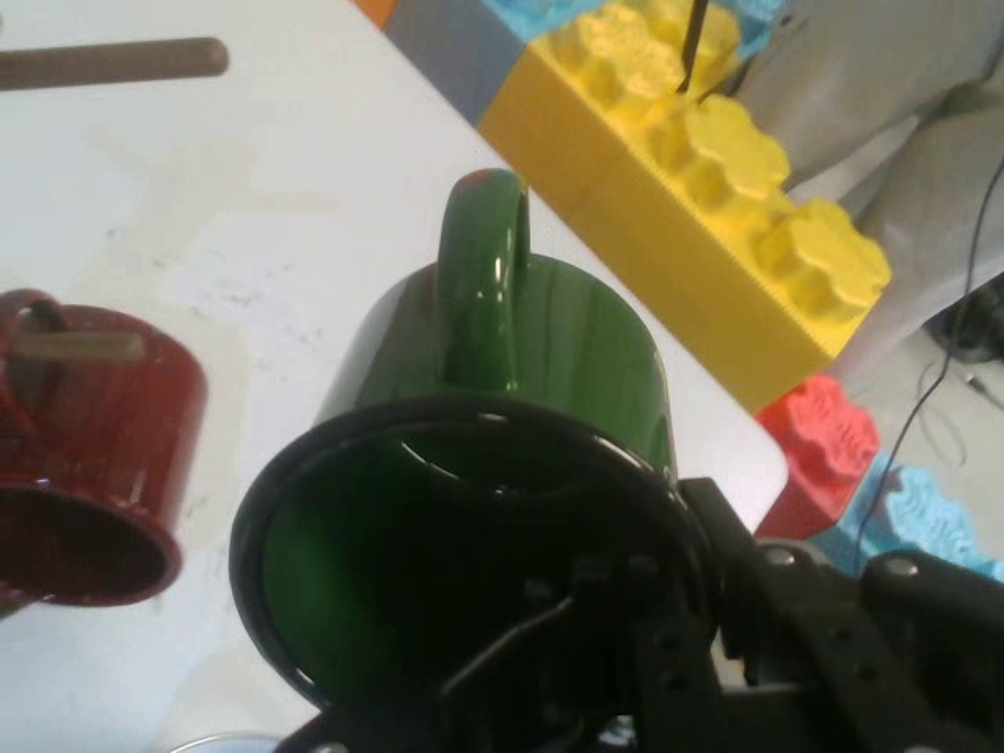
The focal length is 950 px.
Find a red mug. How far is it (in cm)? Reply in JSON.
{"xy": [102, 447], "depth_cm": 34.9}
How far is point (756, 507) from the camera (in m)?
0.667
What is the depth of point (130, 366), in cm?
37.5
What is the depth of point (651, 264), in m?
0.997
